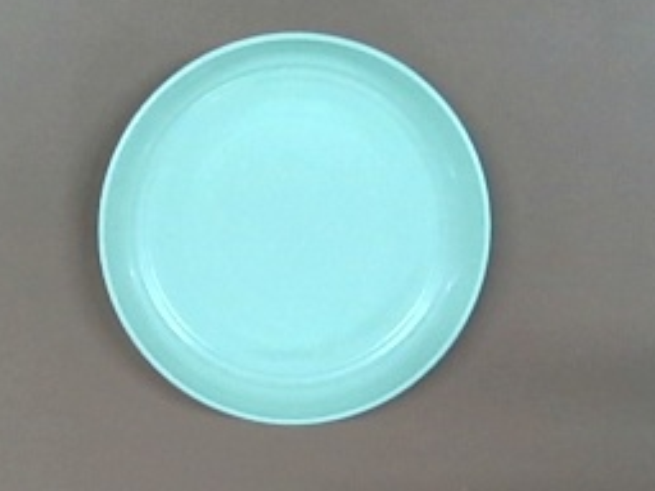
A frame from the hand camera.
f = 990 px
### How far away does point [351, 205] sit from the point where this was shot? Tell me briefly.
Seen from the camera, point [351, 205] lies at a depth of 20.9 in.

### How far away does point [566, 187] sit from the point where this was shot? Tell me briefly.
Seen from the camera, point [566, 187] lies at a depth of 21.3 in.

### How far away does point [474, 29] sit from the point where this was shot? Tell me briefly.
Seen from the camera, point [474, 29] lies at a depth of 20.7 in.

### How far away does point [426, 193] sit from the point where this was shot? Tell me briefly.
Seen from the camera, point [426, 193] lies at a depth of 20.8 in.

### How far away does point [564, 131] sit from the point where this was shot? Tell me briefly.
Seen from the camera, point [564, 131] lies at a depth of 21.1 in.

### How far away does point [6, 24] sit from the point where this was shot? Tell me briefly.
Seen from the camera, point [6, 24] lies at a depth of 20.0 in.

